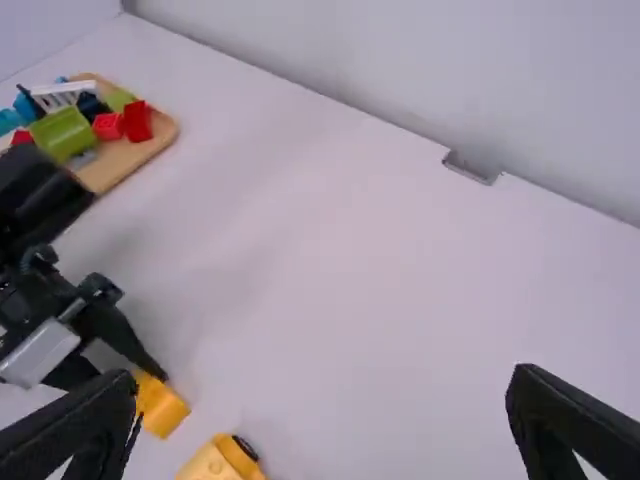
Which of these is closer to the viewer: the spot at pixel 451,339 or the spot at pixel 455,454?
the spot at pixel 455,454

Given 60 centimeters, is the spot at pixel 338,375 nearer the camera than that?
yes

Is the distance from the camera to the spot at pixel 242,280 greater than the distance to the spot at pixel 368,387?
yes

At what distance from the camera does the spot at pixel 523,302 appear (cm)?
approx. 36.8 centimeters

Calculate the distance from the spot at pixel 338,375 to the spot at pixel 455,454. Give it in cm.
approx. 11.0 centimeters

